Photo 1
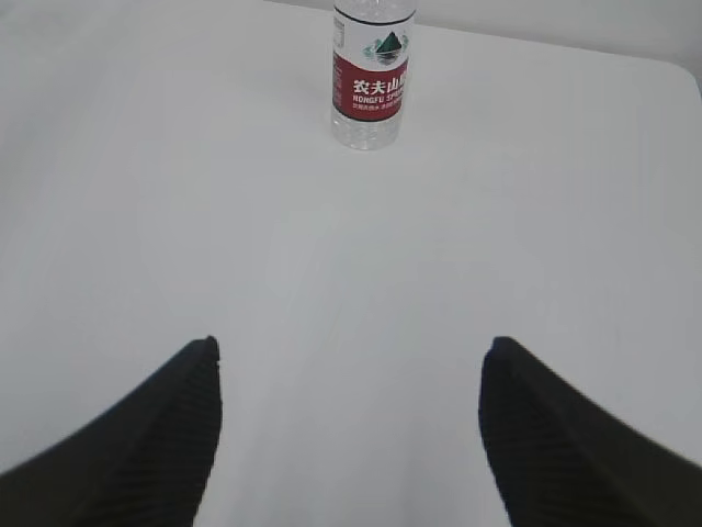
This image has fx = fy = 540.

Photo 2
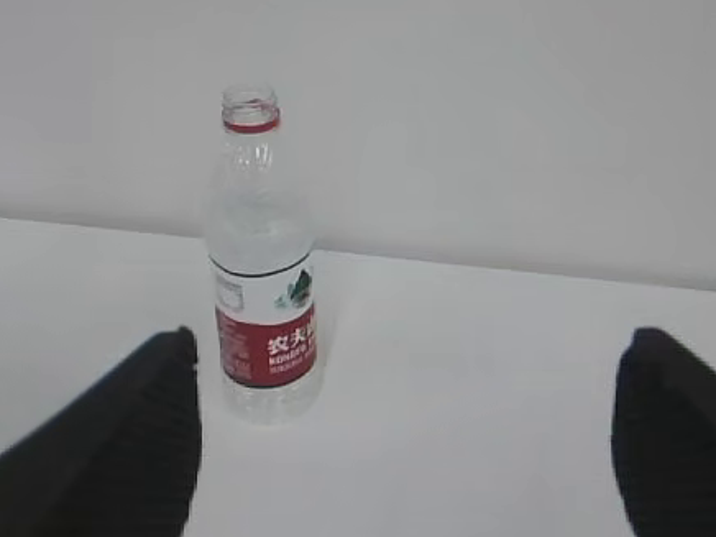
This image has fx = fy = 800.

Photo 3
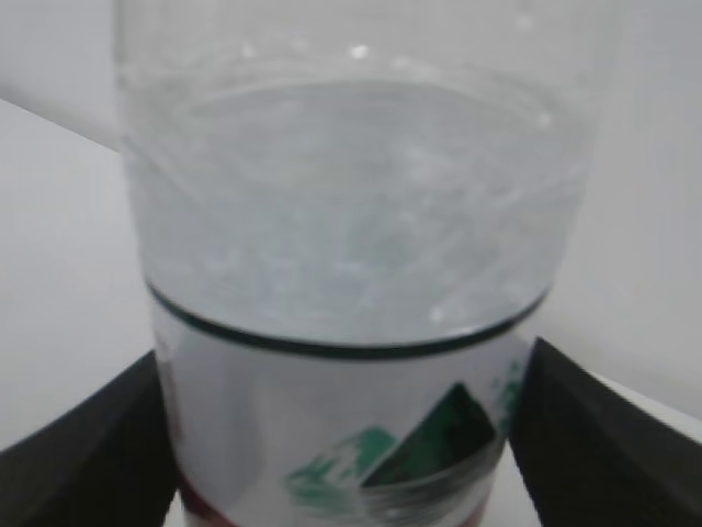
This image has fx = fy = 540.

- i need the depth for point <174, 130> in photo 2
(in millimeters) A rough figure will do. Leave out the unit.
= 666
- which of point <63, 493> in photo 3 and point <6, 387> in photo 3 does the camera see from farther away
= point <6, 387> in photo 3
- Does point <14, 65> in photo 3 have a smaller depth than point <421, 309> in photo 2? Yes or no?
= Yes
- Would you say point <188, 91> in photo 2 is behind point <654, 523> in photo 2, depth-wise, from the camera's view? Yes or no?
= Yes
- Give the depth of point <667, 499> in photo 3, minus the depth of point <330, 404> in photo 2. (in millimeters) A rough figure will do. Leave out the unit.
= -490
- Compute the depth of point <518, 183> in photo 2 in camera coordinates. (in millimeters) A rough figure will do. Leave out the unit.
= 637
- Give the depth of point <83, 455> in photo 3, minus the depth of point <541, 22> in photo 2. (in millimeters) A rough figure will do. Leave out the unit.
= -486
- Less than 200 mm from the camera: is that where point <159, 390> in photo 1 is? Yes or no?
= Yes
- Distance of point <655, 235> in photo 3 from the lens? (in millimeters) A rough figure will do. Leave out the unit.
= 223
